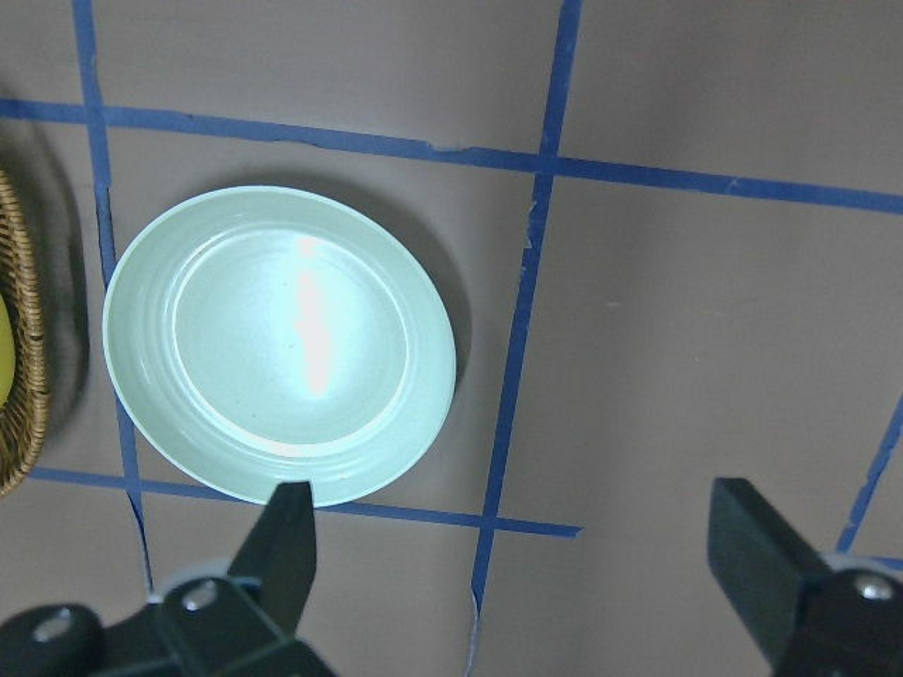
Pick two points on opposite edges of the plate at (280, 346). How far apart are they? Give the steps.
True size ≈ 19.4 cm
Opposite edges: (103, 336), (453, 353)
Size in pixels = sqrt((453 - 103)^2 + (353 - 336)^2) = 350 px
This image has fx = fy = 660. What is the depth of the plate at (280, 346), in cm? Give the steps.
Depth = focal length * true size / size in pixels = 660 * 19.4 / 350 = 36.6 cm
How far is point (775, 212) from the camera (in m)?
0.354
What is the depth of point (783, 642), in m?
0.109
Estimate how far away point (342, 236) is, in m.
0.353
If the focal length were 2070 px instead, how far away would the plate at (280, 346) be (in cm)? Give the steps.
Depth = focal length * true size / size in pixels = 2070 * 19.4 / 350 = 114.7 cm
